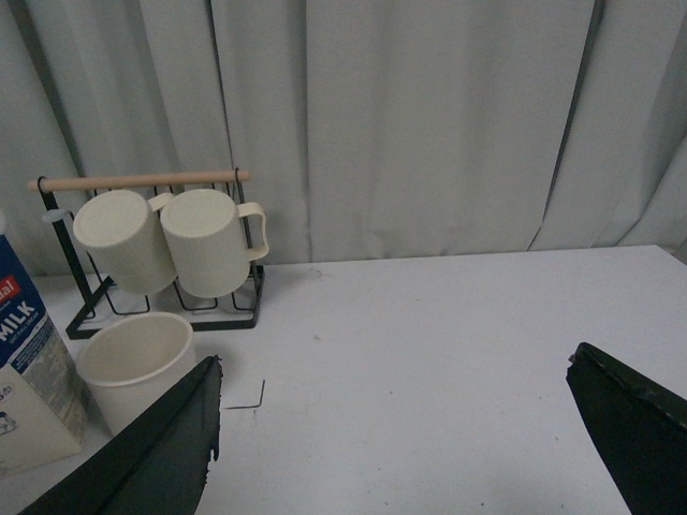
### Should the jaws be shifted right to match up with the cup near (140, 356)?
No

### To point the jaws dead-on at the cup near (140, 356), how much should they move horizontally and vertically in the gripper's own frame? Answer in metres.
To center the cup near (140, 356) on the tool axis, the gripper moves 0.209 m to the left and 0.220 m down.

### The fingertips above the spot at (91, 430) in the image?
Yes.

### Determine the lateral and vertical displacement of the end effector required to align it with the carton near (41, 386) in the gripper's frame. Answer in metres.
The in-plane displacement from the gripper axis to the carton near (41, 386) amounts to 0.253 m to the left and 0.189 m down.

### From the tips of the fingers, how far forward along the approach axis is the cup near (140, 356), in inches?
For the fingertips to be even with the cup near (140, 356), the arm must advance 9.4 in.

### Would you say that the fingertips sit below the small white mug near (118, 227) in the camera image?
Yes.

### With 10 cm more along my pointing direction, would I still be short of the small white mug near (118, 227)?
Yes

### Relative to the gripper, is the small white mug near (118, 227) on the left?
Yes

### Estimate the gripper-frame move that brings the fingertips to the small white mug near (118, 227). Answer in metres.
In the end effector's own frame, reaching the small white mug near (118, 227) takes a move of 0.233 m to the left, 0.112 m down and 0.307 m forward.

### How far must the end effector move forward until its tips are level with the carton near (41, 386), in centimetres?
In the pointing direction, the distance still to close between the jaws and the carton near (41, 386) is 16.9 cm.

